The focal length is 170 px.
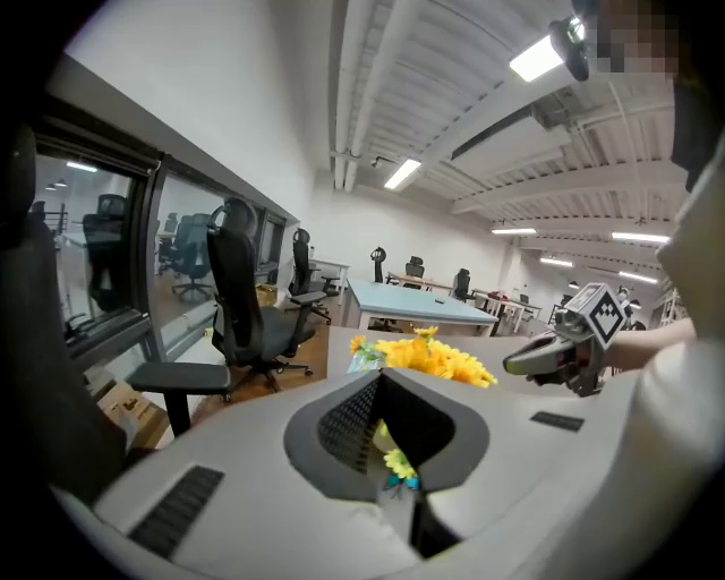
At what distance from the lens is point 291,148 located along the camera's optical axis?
152.9cm

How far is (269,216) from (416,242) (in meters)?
3.219

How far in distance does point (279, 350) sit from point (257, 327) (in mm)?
199

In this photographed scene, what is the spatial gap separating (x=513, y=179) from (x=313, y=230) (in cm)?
400.7

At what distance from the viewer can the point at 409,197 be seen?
150.44 inches

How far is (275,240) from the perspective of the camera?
107.68 inches

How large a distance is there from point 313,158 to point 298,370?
3249mm

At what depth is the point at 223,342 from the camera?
25.30 inches

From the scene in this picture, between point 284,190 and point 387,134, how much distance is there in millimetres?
1768

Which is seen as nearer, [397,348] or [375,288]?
[397,348]

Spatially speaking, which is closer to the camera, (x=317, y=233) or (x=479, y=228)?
(x=317, y=233)

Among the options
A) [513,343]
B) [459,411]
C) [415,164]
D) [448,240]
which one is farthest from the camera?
[448,240]

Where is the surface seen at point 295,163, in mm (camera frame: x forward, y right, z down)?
(1787, -1027, -1532)

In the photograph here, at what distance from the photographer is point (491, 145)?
1415 mm

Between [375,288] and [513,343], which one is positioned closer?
[513,343]

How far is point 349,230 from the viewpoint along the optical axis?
3667 mm

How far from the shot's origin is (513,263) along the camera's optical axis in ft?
15.750

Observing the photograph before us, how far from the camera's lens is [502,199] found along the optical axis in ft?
8.495

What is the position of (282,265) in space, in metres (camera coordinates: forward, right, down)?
(2.912, -1.722, -0.339)

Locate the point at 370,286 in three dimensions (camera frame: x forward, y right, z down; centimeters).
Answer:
(146.7, -4.1, 1.8)

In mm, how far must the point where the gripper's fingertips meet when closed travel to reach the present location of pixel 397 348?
112

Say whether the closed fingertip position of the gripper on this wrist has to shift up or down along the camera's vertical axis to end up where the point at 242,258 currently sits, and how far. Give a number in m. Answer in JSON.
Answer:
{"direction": "up", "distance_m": 0.148}

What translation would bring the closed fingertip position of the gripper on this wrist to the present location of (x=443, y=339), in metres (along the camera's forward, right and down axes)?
(0.530, 0.262, 0.169)

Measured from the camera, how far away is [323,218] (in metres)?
3.478

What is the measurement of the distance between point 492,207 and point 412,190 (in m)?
2.072

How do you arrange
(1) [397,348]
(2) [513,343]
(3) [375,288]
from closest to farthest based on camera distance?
(1) [397,348]
(2) [513,343]
(3) [375,288]

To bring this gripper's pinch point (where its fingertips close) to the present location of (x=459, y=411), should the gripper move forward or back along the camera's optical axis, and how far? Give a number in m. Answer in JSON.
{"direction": "back", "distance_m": 0.048}
